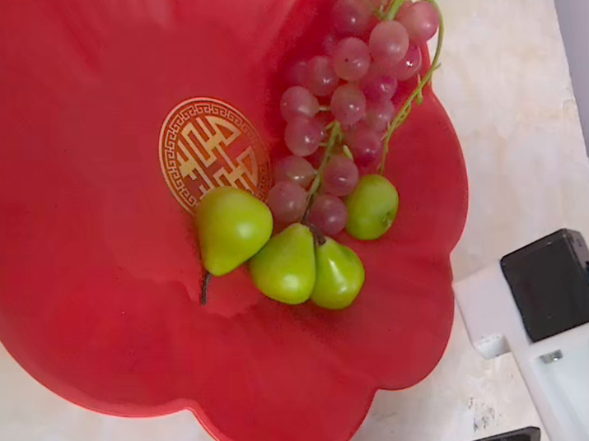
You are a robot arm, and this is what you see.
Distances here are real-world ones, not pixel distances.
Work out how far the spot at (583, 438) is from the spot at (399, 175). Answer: About 17 centimeters.
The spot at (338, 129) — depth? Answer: About 29 centimeters.
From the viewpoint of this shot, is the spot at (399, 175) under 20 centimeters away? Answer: No.
